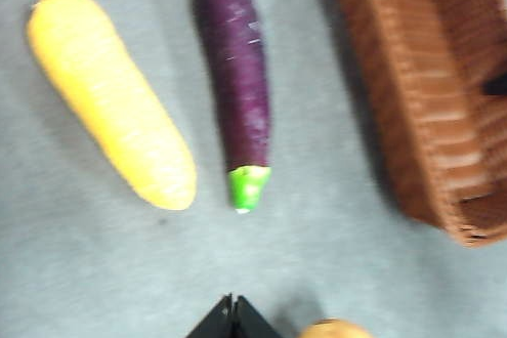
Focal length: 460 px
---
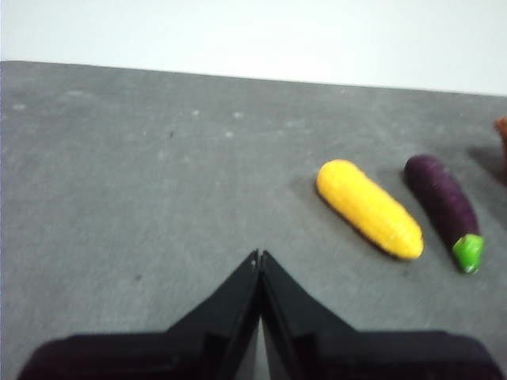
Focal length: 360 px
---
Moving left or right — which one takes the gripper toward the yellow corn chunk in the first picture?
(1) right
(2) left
(2) left
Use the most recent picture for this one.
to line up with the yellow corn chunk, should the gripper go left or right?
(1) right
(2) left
(1) right
